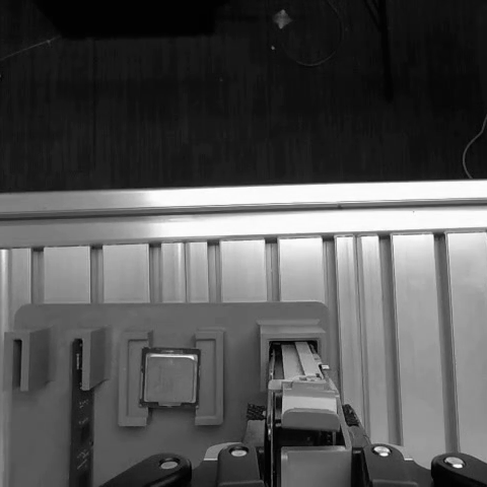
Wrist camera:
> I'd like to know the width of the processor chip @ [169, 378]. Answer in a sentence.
The real-world width of the processor chip @ [169, 378] is close to 0.035 meters.
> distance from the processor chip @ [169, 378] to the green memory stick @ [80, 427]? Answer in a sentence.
Taking depth into account, the processor chip @ [169, 378] and the green memory stick @ [80, 427] are 0.061 meters apart.
